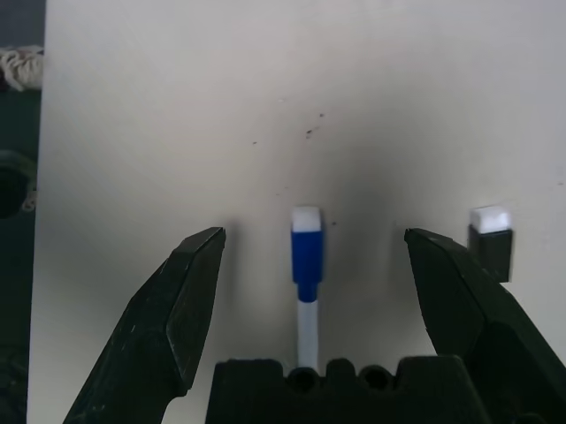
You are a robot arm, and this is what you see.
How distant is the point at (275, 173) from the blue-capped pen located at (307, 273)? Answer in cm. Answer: Around 4.4 centimeters
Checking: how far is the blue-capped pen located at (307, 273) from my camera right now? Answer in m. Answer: Around 0.143 meters
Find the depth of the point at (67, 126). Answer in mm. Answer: Around 125 millimeters
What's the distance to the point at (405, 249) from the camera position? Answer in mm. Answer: Around 143 millimeters
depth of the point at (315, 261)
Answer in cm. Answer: Around 14.1 centimeters
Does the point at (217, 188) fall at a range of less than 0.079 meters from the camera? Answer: No
